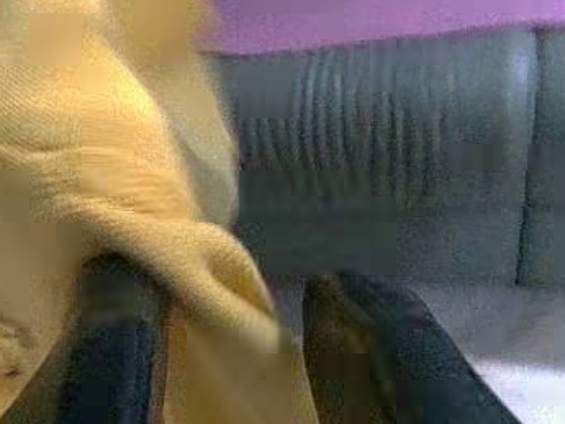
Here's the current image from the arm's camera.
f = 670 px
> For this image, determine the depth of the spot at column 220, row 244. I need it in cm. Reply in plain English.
The range from the camera to the spot at column 220, row 244 is 9.0cm.
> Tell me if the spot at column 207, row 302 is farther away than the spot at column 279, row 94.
No
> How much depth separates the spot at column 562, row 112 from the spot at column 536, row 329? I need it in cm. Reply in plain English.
Along the viewing axis, the spot at column 536, row 329 lies beyond the spot at column 562, row 112 by 21.0cm.
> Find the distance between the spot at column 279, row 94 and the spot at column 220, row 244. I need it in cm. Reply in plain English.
The spot at column 279, row 94 and the spot at column 220, row 244 are 78.4cm apart.
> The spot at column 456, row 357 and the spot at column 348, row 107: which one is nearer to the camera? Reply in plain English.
In this photo, of the spot at column 456, row 357 and the spot at column 348, row 107, the one closer to the camera is the spot at column 456, row 357.
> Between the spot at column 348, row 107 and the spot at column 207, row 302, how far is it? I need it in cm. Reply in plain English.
As the crow flies, the spot at column 207, row 302 to the spot at column 348, row 107 is 76.9cm.
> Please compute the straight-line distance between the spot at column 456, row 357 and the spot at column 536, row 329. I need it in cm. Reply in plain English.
The distance of the spot at column 456, row 357 from the spot at column 536, row 329 is about 101.4cm.
